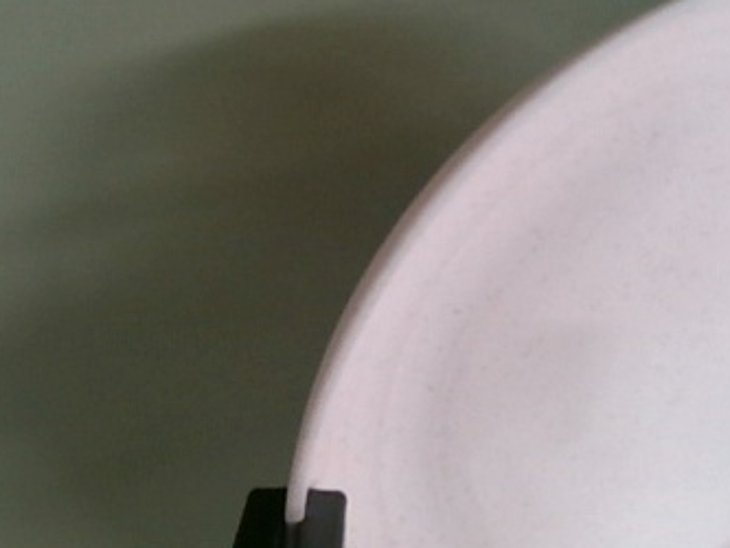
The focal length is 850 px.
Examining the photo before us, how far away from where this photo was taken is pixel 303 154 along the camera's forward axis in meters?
0.243

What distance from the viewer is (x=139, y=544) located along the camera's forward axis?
27.8cm

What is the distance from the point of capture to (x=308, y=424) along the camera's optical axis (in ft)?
0.452

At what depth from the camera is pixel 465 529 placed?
18.0 cm

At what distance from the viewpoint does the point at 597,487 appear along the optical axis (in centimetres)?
19.1

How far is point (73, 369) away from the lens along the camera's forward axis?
24.6 cm

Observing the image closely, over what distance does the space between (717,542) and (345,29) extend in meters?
0.163

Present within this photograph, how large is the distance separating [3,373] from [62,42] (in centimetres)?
9.5

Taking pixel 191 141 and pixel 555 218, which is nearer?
pixel 555 218

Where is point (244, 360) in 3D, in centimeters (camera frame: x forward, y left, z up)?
(26.4, 3.7, -2.7)

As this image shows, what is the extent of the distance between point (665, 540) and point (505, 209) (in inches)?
4.13

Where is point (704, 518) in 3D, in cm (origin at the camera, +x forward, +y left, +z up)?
(20.5, -8.1, -5.8)

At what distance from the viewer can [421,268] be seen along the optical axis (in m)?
0.146

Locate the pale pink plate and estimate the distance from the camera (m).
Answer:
(713,354), 0.185 m

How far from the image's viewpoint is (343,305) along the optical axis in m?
0.267

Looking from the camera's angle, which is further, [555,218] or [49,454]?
[49,454]

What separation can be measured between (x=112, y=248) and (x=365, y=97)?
83 millimetres

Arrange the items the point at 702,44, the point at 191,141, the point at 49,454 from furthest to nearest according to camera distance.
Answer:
the point at 49,454 > the point at 191,141 > the point at 702,44
